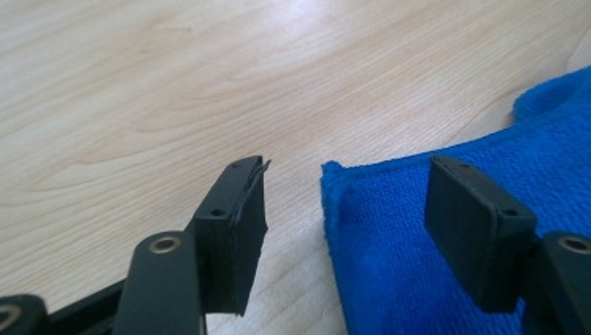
Looking through the camera, the point at (164, 148) is about 16.9 cm away.
The distance from the camera to the point at (348, 172) is 15.5 cm.
The point at (307, 123) and the point at (385, 264) sit about 7.8 cm from each other.
The point at (536, 111) sits 15.8 cm from the camera.
The point at (61, 153) has a depth from the camera of 17.1 cm.
In camera coordinates, the point at (307, 123) has a depth of 17.1 cm.
Measured in 3D, the distance from the point at (536, 111) to the point at (164, 148) is 17.9 cm.
